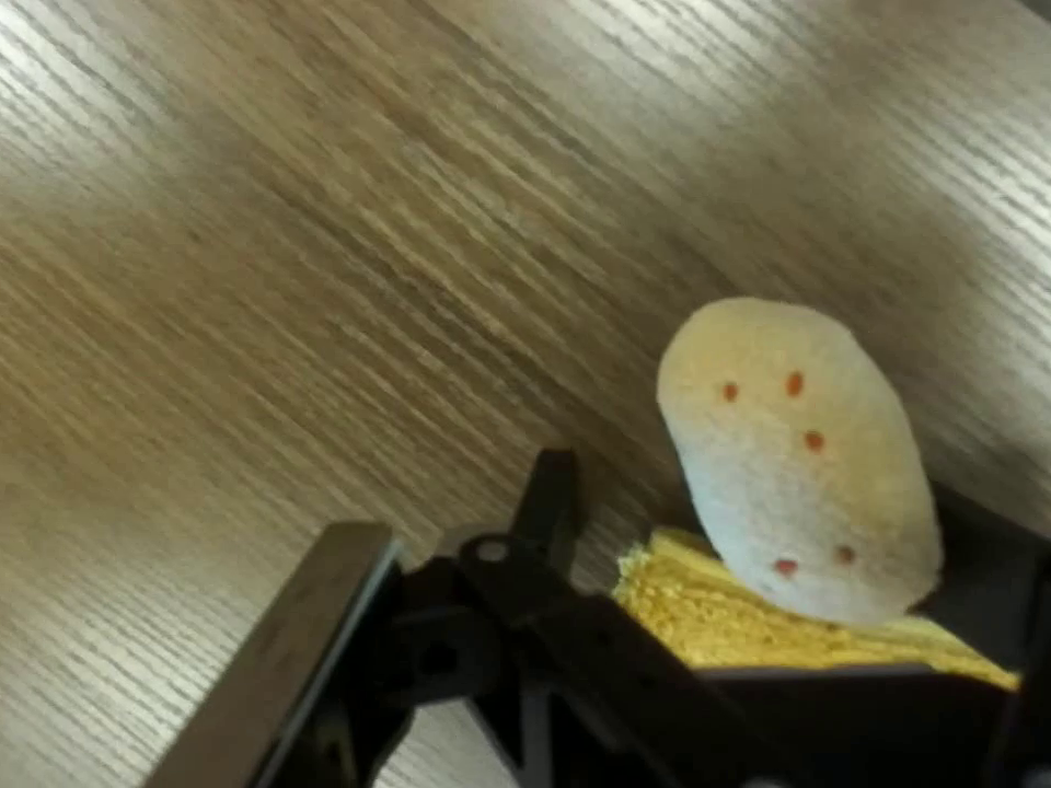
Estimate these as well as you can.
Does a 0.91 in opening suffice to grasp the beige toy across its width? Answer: no
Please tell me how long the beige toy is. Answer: Approximately 2.3 in.
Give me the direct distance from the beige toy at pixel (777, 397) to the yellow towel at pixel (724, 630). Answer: It's about 2.0 in.
